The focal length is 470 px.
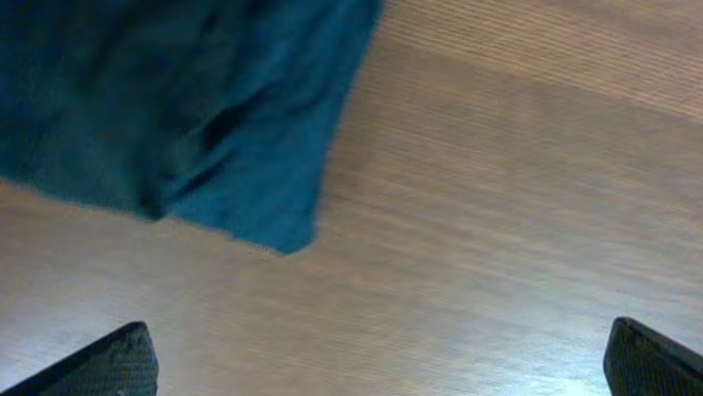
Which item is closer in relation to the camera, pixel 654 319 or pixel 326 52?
pixel 326 52

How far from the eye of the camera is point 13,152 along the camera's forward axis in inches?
7.36

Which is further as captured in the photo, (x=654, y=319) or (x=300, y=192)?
(x=654, y=319)

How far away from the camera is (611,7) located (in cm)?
22.3

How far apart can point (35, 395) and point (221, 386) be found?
0.692 ft

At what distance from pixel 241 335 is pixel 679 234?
0.244 m

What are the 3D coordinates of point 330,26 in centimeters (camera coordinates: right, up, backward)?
(-0.8, 7.2, -19.4)

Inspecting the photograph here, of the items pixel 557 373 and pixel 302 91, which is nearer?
pixel 302 91

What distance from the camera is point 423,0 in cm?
22.7

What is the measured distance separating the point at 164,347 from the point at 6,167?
123 mm

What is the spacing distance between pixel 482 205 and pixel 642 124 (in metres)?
0.094

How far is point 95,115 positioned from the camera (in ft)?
0.563

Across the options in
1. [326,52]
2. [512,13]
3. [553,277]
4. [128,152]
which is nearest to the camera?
[128,152]

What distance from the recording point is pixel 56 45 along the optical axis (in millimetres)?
179

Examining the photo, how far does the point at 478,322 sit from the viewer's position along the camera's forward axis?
25.3 centimetres

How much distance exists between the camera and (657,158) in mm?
235

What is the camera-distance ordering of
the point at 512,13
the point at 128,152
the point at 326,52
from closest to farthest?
1. the point at 128,152
2. the point at 326,52
3. the point at 512,13

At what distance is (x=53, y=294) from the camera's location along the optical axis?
259mm

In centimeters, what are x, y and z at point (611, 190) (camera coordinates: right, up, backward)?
(13.9, 0.4, -23.8)

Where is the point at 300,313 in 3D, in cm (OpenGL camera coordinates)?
(-2.7, -6.2, -25.6)

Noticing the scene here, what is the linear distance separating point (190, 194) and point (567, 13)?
0.201 meters

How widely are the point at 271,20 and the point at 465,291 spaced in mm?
166

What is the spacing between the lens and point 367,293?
0.253m
